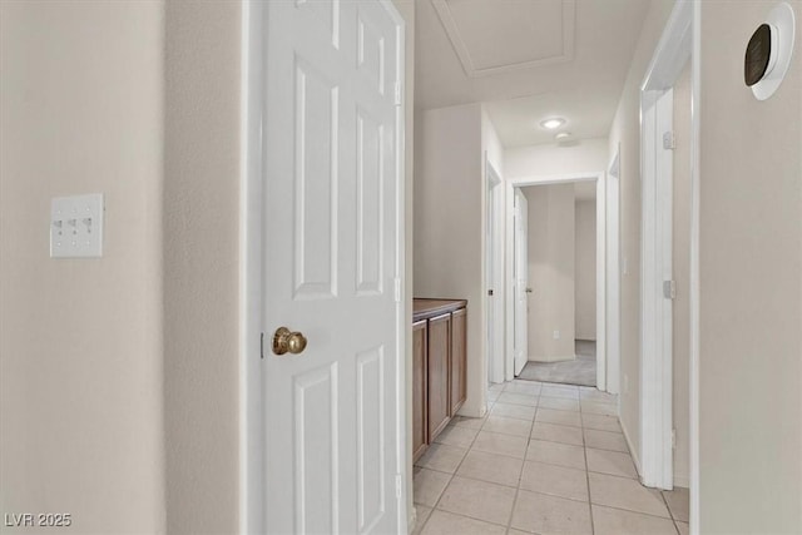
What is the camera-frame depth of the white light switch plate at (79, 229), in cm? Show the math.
Opposite edges: (77, 194), (77, 257)
Actual size across the view ≈ 11.2 cm
Size in pixels = 257 − 194 = 63 px
Focal length ≈ 410 px
Distance = focal length × actual size ÷ size in pixels = 410 × 11.2 ÷ 63 = 72.9 cm
